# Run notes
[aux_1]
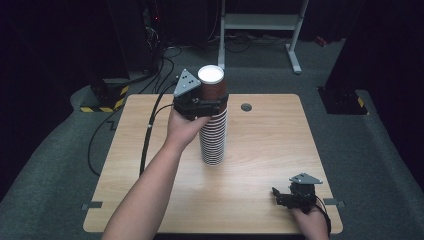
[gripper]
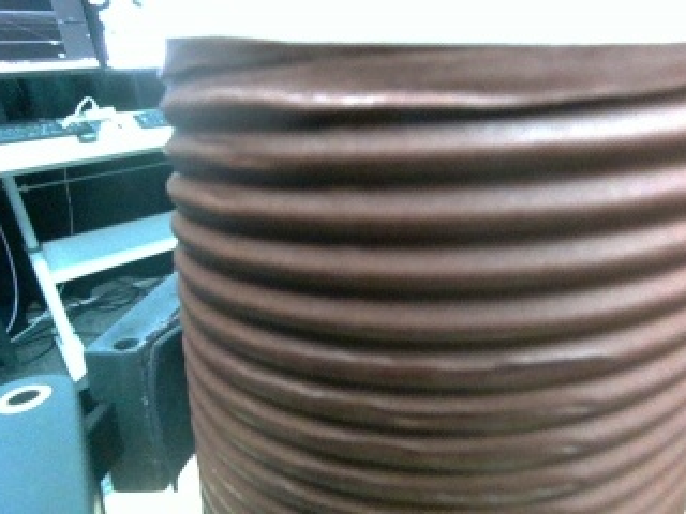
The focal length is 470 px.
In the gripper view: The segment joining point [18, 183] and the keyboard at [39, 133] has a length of 0.24m.
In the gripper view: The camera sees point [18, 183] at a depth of 1.47m.
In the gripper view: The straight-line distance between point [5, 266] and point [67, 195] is 0.31m.
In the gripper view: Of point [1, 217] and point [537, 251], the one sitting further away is point [1, 217].
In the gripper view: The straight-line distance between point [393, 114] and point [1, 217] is 1.83m.
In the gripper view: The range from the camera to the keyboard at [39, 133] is 1.33m.
